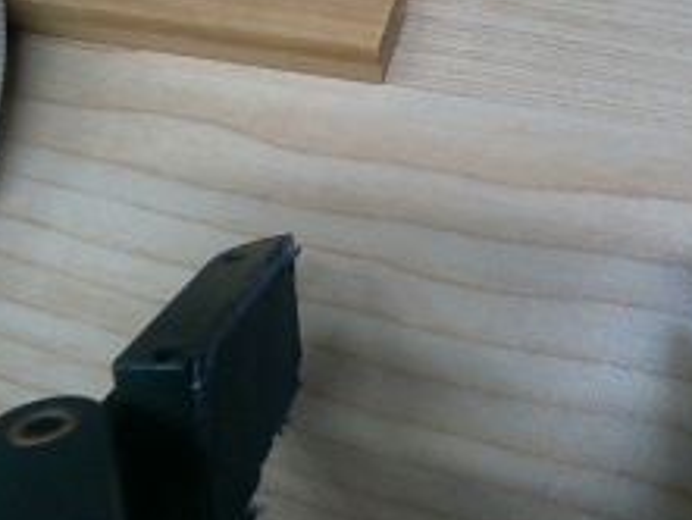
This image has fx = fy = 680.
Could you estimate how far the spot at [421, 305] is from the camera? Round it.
4 in
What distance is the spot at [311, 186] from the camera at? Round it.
5 in
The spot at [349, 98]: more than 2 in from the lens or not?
yes
